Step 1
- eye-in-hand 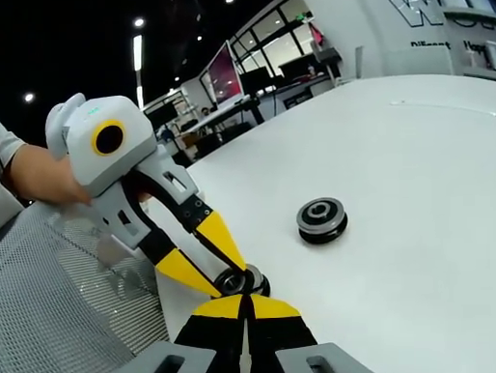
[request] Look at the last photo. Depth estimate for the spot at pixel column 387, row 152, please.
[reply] The camera is 221 mm from the spot at pixel column 387, row 152.
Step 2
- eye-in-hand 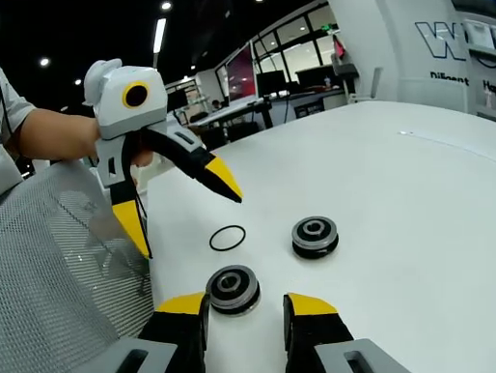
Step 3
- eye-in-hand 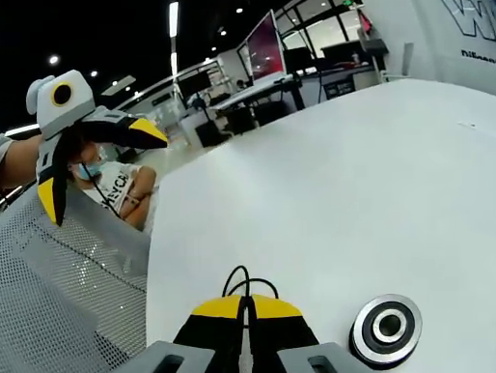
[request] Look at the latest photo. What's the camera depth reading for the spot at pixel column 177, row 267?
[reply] Roughly 199 mm from the viewpoint.
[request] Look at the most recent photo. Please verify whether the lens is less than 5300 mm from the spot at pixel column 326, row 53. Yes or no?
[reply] Yes.
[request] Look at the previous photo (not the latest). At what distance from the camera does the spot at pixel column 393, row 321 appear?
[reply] Somewhere near 88 mm.
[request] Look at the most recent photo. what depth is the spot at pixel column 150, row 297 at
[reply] That's 171 mm.
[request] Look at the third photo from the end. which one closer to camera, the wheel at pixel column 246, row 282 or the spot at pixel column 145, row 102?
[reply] The wheel at pixel column 246, row 282 is in front.
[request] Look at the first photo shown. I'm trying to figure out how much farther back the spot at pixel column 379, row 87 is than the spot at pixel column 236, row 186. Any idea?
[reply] About 247 mm further away.
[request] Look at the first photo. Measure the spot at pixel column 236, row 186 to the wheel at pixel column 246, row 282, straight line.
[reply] Straight line: 207 mm.
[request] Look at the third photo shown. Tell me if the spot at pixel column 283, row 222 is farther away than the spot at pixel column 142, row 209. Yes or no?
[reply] No.
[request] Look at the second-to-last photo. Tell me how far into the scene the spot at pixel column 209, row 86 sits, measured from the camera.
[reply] The depth is 4638 mm.
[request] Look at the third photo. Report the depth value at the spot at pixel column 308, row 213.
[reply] 201 mm or so.
